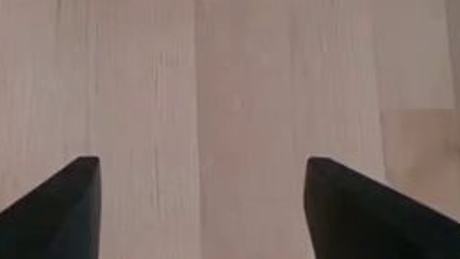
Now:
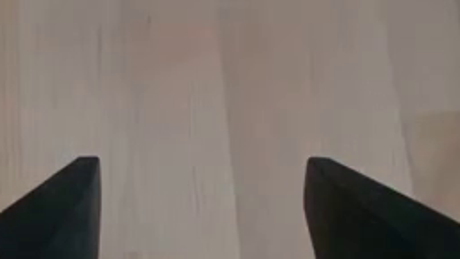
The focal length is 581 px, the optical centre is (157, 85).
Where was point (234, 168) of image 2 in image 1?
[201, 158]
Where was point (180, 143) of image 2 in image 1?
[144, 127]
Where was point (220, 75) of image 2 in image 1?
[192, 54]
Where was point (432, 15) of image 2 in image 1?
[419, 3]
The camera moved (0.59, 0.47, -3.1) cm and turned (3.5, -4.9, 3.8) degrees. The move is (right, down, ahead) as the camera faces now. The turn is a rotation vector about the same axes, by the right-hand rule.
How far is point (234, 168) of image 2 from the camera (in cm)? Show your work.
Match in image 1: (201, 158)
Lens distortion: small
With the camera's turn undone = (201, 158) rotated by (-3.5, 4.9, -3.8) degrees = (258, 191)
Disparity in x = 258 - 234 = 24 px
Pixels from centre = 258 - 157 = 101 px
Depth = (focal length × move right - pixels from centre × move ahead) / disparity = (581 × 0.59 - 101 × (-3.1)) / 24 = (342.79 - (-313.1)) / 24 = 655.89 / 24 = 27.3 cm
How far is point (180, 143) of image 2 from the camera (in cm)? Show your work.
Match in image 1: (144, 127)
Lens distortion: small
With the camera's turn undone = (144, 127) rotated by (-3.5, 4.9, -3.8) degrees = (198, 162)
Disparity in y = 162 - 143 = 19 px
Pixels from centre = 162 - 85 = 77 px
Depth = (focal length × move down - pixels from centre × move ahead) / disparity = (581 × 0.47 - 77 × (-3.1)) / 19 = (273.07 - (-238.7)) / 19 = 511.77 / 19 = 26.9 cm
